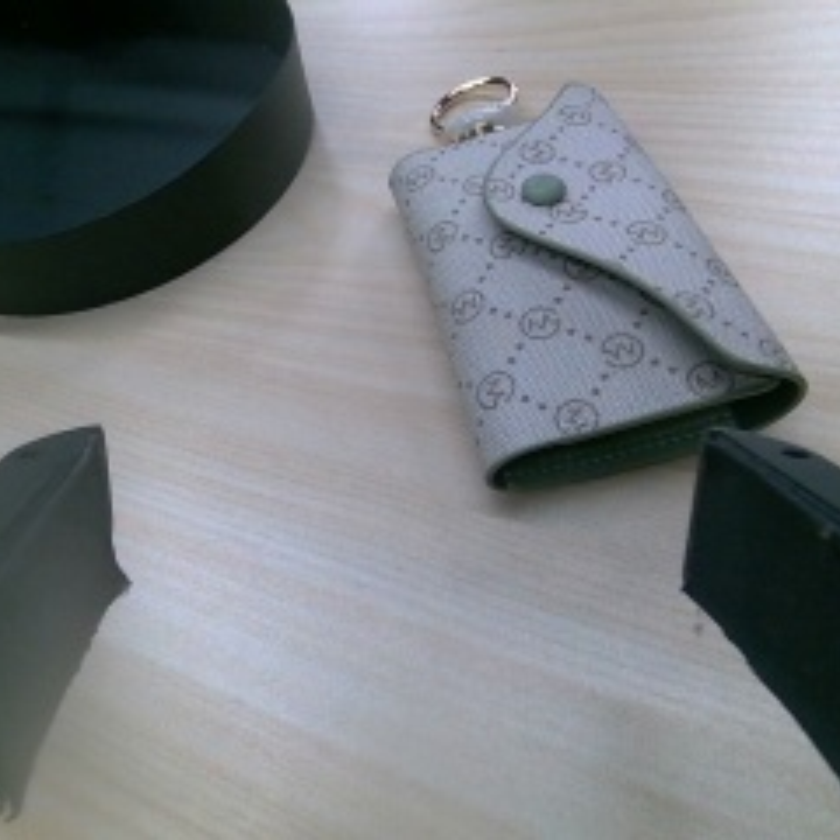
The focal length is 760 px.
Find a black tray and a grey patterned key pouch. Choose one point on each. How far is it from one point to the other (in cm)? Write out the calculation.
Black tray: pixel (5, 155), depth ≈ 28.5 cm
Grey patterned key pouch: pixel (617, 355), depth ≈ 15.7 cm
Offset in the image plane ≈ 20.1 cm
Depth offset = 28.5 - 15.7 = 12.8 cm
Total distance = sqrt(offset in the image plane^2 + depth offset^2) = sqrt(20.1^2 + 12.8^2) = 23.8 cm
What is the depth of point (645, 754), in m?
0.133
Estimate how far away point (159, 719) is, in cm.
15.4
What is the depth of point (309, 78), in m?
0.278
